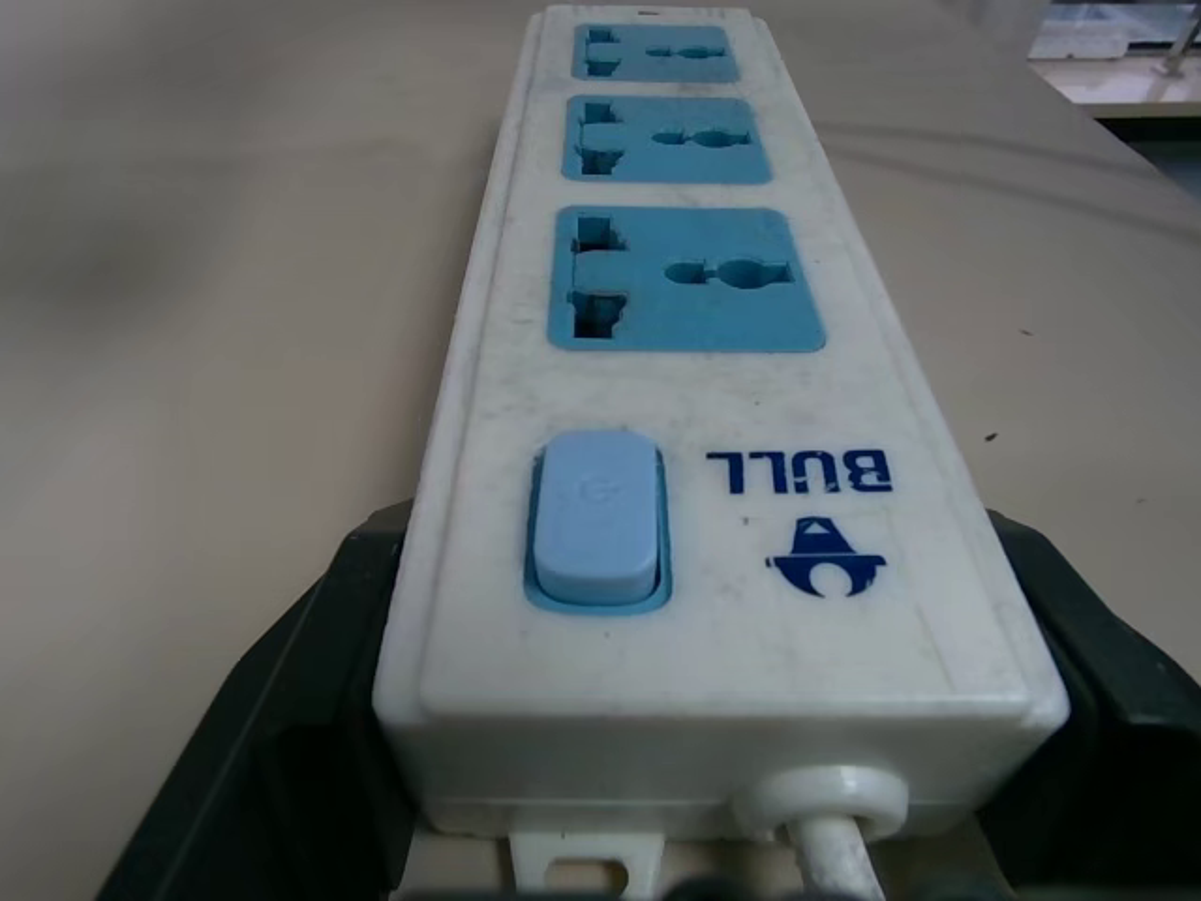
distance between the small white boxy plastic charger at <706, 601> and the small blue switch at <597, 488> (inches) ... 0.6
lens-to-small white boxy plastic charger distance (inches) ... 2.5
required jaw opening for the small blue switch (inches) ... 0.4
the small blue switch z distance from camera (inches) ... 2.7
